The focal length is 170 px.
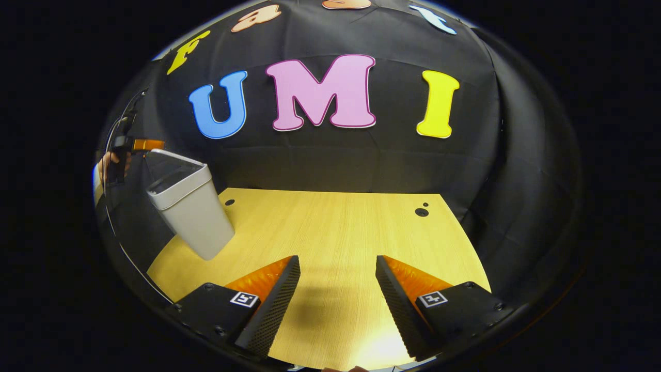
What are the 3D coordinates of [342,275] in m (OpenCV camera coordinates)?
(0.025, 0.233, 0.352)

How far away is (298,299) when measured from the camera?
28.8cm

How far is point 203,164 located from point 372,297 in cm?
59.2

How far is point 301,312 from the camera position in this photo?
10.13 inches

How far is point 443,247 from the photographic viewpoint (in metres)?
0.383

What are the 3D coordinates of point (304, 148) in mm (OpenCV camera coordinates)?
(-101, -176, 574)

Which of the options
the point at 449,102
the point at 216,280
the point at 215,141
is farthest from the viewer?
the point at 215,141

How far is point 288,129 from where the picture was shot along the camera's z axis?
530mm

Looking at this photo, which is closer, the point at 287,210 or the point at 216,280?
the point at 216,280

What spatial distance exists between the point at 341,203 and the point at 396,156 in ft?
0.940

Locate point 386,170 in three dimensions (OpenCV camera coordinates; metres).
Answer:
(0.202, -0.087, 0.593)

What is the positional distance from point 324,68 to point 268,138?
1.145 feet

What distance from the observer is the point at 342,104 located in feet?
1.495

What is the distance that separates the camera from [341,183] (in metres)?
0.658

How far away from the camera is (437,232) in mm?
441

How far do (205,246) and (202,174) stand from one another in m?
0.237

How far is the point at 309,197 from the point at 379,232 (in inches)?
12.92

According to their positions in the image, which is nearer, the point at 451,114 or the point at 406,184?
the point at 451,114

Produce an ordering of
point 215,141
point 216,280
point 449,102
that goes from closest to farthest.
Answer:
point 216,280 < point 449,102 < point 215,141

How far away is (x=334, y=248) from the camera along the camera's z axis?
43.2 centimetres

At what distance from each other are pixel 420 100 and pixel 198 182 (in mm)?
720

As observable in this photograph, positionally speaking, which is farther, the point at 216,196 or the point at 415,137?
the point at 415,137

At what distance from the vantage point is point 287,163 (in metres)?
0.625
